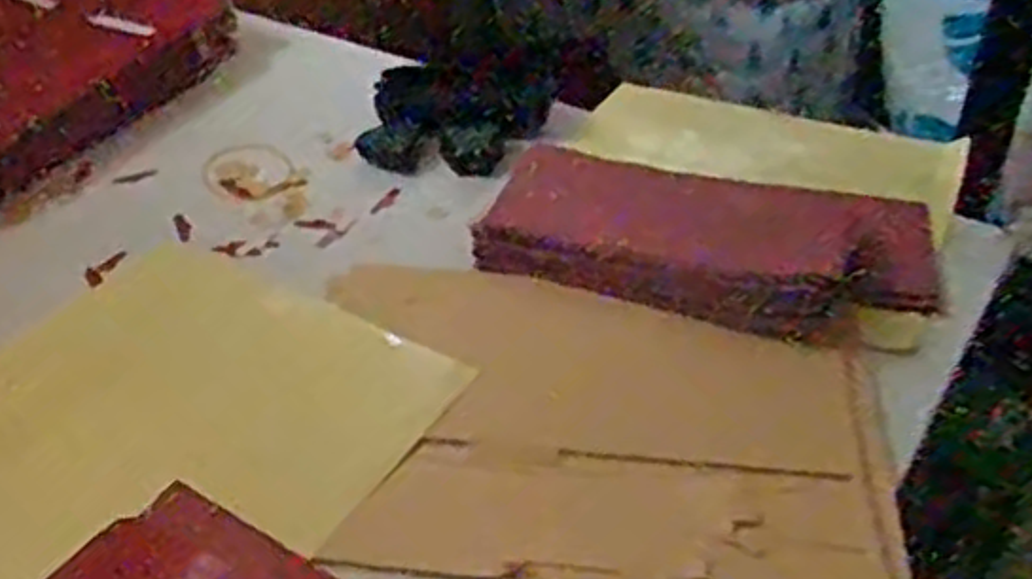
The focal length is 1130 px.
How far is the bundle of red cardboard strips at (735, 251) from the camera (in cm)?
59.5
